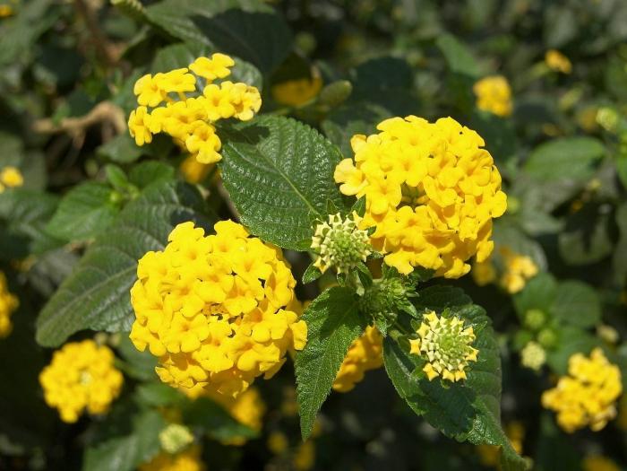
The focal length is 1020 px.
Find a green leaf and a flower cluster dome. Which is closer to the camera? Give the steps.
Green leaf: at (117, 264), depth ≈ 25.2 cm
Flower cluster dome: at (216, 309), depth ≈ 21.5 cm
Depths: 21.5 < 25.2
Closer to the camera: flower cluster dome
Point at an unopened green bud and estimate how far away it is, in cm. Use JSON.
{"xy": [340, 243], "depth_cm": 21.5}
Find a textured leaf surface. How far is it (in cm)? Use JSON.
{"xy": [466, 396], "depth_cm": 22.9}
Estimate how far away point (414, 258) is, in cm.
21.8
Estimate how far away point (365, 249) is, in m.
0.216
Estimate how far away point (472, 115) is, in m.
0.329
